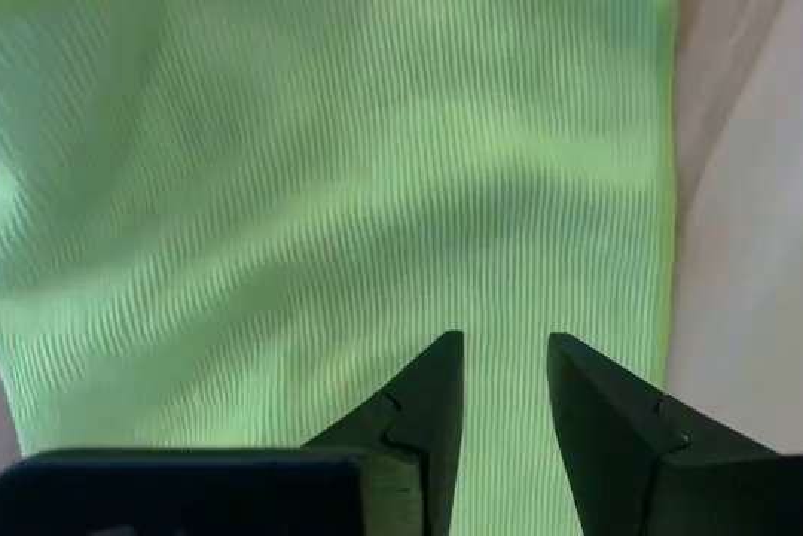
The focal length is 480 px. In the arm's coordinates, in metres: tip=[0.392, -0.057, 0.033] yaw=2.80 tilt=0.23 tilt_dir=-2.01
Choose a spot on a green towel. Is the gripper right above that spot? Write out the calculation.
Green towel: at (315, 179)
Going straight down, the gripper lands at: (501, 318)
Offset right in the image ~ -0.056 m
Offset up in the image ~ 0.043 m
Image right, in the arm's axes = (cos(yaw), sin(yaw)) = (cos(2.80), sin(2.80)) = (-0.942, 0.335)
Image up, in the arm's axes = (-sin(yaw), cos(yaw)) = (-0.335, -0.942)
Move = offset right * image right + offset up * image up = -0.056 * (-0.942, 0.335) + 0.043 * (-0.335, -0.942) = (0.038, -0.059) m
Goal = tip + move = (0.392, -0.057) + (0.038, -0.059) = (0.430, -0.116) m
Length of the move = sqrt(0.038**2 + (-0.059)**2) = 0.070 m
Lined up (within 0.02 m)? 0.070 >= 0.02, so no
